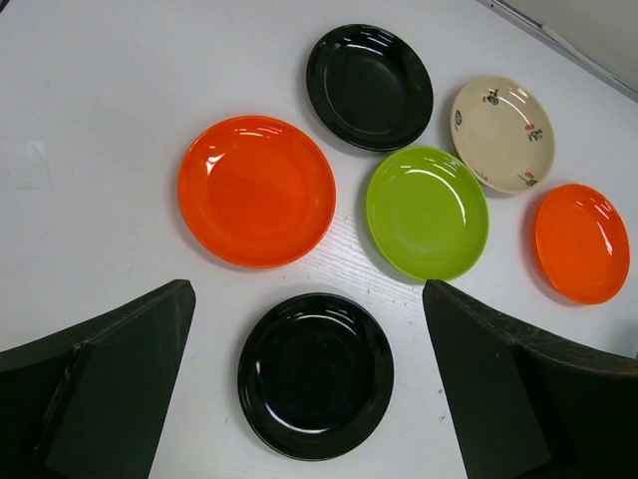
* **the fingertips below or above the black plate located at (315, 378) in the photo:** above
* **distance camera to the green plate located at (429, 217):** 43.4 cm
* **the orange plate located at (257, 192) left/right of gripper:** left
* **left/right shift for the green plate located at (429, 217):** right 12.6 cm
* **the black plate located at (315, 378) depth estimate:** 36.4 cm
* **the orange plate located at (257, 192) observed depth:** 38.1 cm
